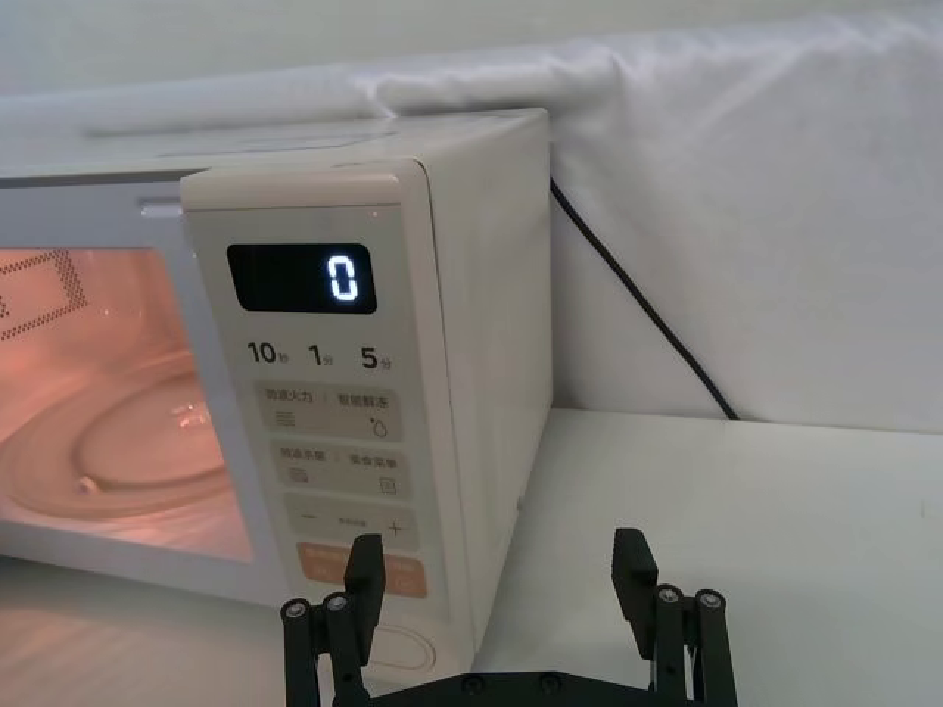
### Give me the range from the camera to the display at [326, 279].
About 18.8cm.

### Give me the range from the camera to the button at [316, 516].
About 23.7cm.

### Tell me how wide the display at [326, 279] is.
About 2.3cm.

